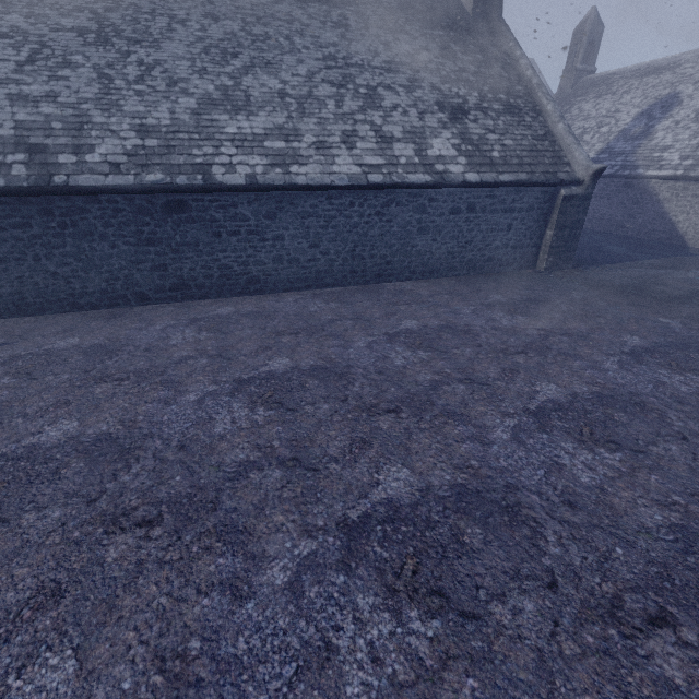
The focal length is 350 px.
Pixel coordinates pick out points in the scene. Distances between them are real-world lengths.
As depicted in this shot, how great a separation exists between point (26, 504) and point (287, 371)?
3.69 m

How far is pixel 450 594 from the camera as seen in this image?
3.02 meters

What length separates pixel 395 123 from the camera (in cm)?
1045

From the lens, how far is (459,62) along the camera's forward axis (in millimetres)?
12148

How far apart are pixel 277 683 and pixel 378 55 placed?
15.0 metres

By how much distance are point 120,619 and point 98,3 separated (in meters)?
14.8

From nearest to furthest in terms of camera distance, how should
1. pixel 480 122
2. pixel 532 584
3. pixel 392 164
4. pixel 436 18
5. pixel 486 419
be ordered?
pixel 532 584 < pixel 486 419 < pixel 392 164 < pixel 480 122 < pixel 436 18

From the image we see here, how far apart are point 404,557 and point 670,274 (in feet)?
46.8

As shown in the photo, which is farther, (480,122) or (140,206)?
(480,122)

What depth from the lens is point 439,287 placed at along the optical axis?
10641 millimetres

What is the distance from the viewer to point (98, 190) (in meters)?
7.80

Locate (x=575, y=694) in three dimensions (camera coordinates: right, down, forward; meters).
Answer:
(1.58, 2.42, 2.45)

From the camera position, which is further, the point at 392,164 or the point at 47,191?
the point at 392,164

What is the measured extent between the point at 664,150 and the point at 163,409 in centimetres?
2452

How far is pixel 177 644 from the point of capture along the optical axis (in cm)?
271

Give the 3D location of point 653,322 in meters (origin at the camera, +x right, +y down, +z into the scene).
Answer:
(7.19, -0.63, 8.27)

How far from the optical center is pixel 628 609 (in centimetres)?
292

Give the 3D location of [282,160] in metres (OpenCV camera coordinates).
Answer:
(-1.75, -4.93, 9.09)

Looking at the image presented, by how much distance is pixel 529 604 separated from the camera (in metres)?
2.95

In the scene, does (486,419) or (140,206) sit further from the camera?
(140,206)

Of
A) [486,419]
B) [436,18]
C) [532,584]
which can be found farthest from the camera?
[436,18]

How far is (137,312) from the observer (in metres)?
8.83

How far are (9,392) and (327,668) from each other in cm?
646
